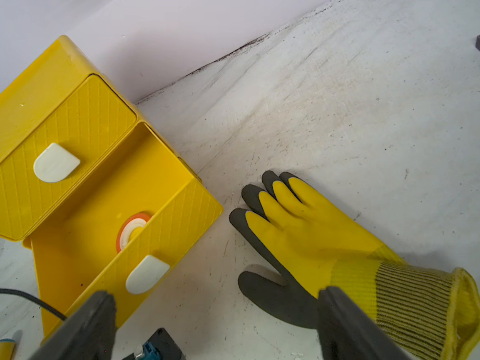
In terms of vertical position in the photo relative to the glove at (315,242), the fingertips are further down.
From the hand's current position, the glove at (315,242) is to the right.
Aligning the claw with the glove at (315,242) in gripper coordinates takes 10.3 centimetres to the right and 12.2 centimetres down.
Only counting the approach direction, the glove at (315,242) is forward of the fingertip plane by 15.1 centimetres.
